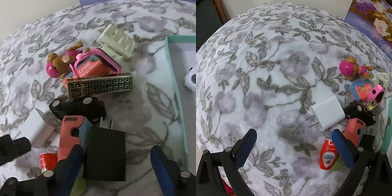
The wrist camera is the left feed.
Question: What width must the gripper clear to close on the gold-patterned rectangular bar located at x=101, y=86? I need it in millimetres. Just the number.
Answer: 19

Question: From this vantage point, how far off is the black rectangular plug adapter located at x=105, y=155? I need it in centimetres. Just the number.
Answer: 11.9

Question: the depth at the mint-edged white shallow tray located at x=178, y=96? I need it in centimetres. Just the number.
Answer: 12.7

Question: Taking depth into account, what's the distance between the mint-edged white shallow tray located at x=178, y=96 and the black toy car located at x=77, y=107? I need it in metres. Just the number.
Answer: 0.110

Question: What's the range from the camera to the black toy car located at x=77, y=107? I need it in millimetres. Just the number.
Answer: 151

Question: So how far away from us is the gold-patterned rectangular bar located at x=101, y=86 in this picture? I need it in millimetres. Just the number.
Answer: 154

